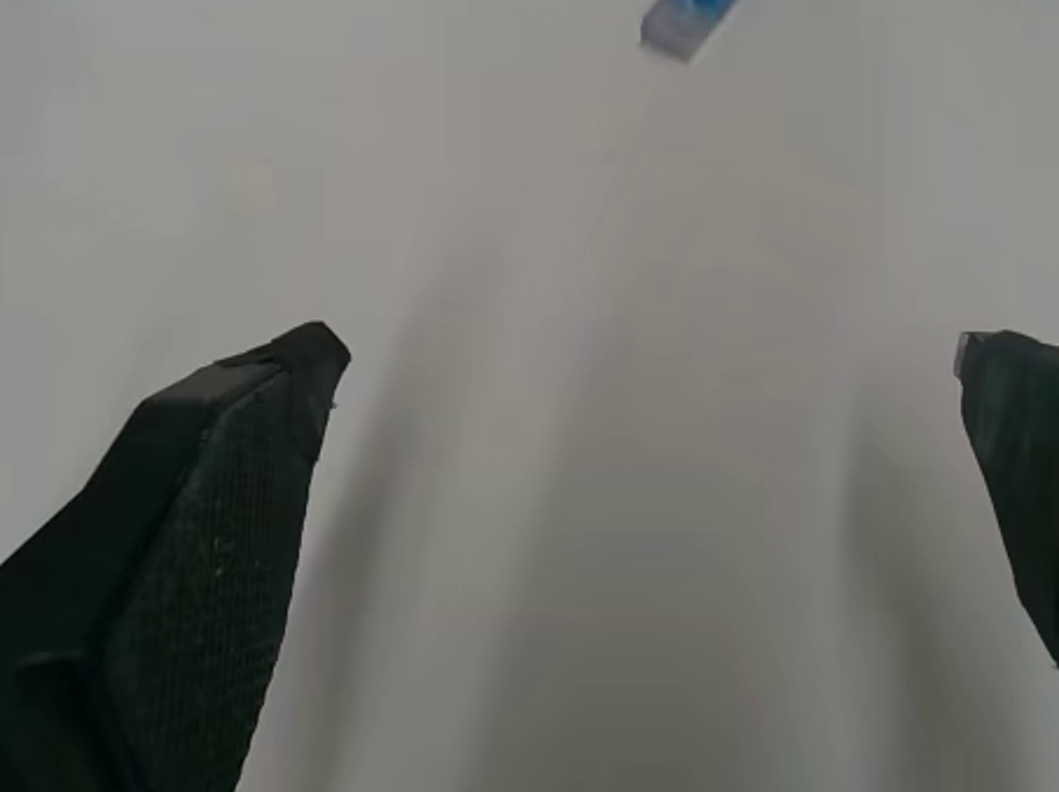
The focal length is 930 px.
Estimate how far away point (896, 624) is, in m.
0.12
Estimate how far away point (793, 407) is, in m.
0.14
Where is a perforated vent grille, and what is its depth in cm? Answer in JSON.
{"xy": [195, 634], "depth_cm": 6.7}
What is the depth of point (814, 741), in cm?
11.8
